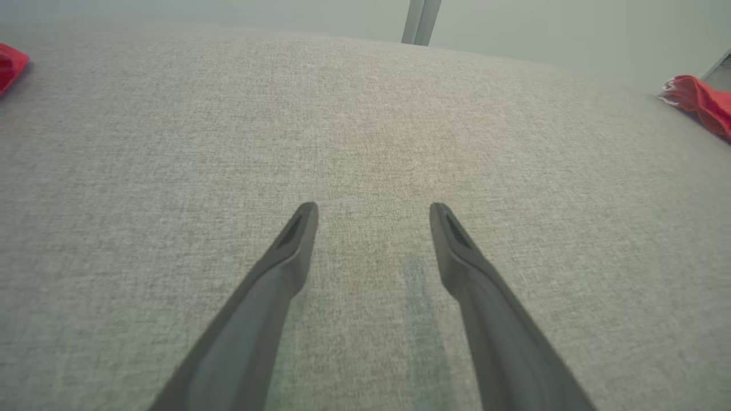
**Question:** How far are the surface at <302, 42> and the surface at <66, 279> from each other (centimetres)? Just the number.
**Answer:** 21.7

**Question:** Could you work out the distance between the surface at <95, 79> and the surface at <654, 338> (centimetres)? Just the number.
**Answer:** 32.4

**Question:** I need the actual distance from the surface at <507, 129> to the surface at <624, 380>, not the on-screen one. Use centimetres. Just the number.
**Answer:** 15.0

**Question:** Let me know the depth of the surface at <654, 338>. Use centimetres. Just the number.
**Answer:** 11.4

**Question:** between the surface at <468, 315> and the surface at <507, 129> which is further from camera
**Answer:** surface at <507, 129>

**Question:** I'd like the distance from the camera to the surface at <66, 279>. Use centimetres. Just the number.
**Answer:** 9.1

